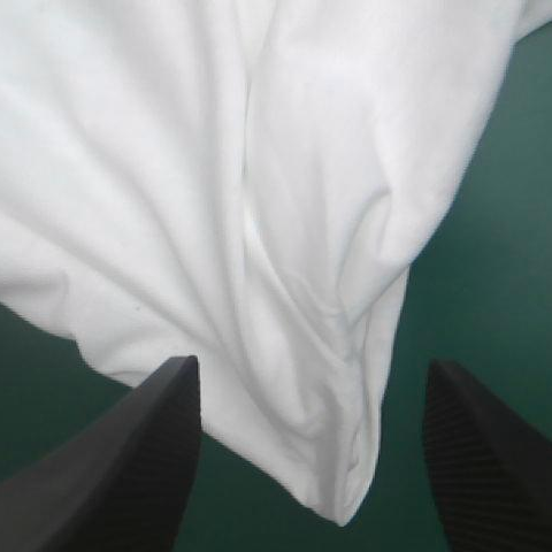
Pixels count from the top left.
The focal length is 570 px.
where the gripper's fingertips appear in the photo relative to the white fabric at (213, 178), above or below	Below
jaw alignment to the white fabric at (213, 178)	Left by 3.7 cm, then up by 2.2 cm
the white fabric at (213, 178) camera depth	21.7 cm
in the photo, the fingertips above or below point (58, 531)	Above
